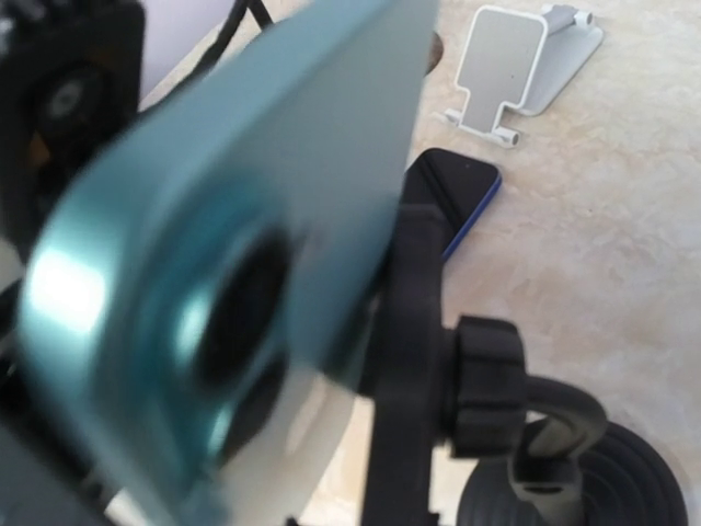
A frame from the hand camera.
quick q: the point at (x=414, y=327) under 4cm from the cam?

nope

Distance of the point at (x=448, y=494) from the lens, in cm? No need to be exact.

28

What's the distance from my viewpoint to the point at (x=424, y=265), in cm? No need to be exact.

11

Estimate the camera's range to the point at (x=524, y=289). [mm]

332

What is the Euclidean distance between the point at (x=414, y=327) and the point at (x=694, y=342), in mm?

248

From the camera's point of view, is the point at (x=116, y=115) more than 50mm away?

yep

